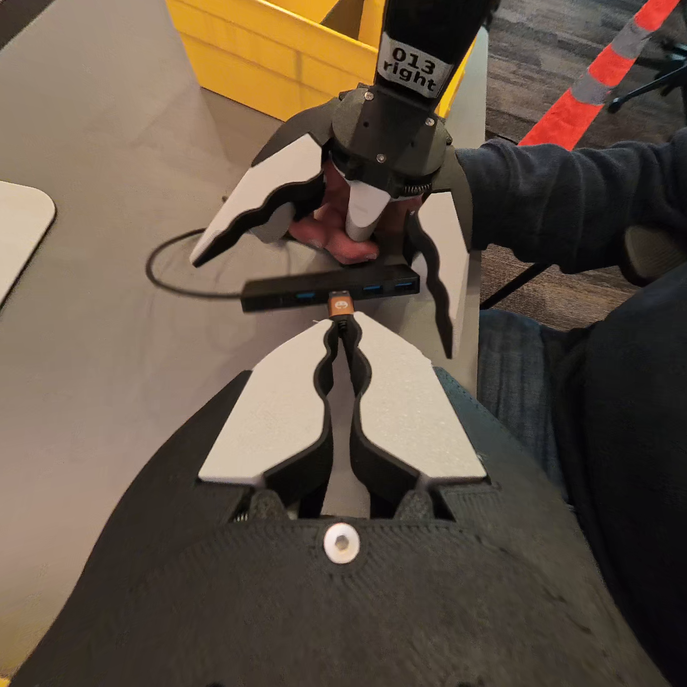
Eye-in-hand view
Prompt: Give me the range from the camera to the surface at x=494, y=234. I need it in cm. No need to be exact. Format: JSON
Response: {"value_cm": 29}

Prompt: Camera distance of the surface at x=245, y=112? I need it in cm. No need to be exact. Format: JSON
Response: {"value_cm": 34}

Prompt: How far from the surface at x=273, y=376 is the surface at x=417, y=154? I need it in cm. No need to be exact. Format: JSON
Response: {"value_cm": 16}

